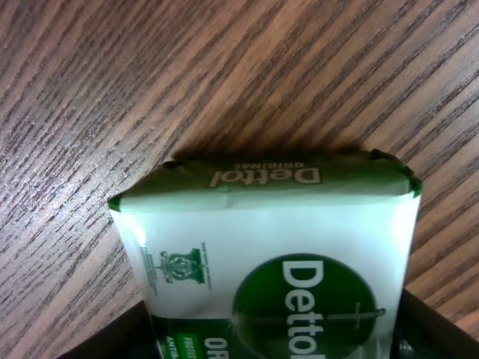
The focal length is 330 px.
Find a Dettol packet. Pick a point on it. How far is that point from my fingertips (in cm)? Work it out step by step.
Where the fingertips would meet: pixel (287, 297), depth ~ 9.5 cm
Dettol packet: pixel (267, 240), depth ~ 5.8 cm
Ahead = object depth - fingertip depth = 5.8 - 9.5 = -3.7 cm
Right of the fingertips ~ -0.3 cm
Down from the fingertips ~ -2.4 cm
Total distance = sqrt(ahead**2 + right**2 + down**2) = sqrt((-3.7)**2 + (-0.3)**2 + (-2.4)**2) = 4.4 cm
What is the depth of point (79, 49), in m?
0.071
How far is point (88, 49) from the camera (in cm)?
7.1
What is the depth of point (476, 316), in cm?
9.8
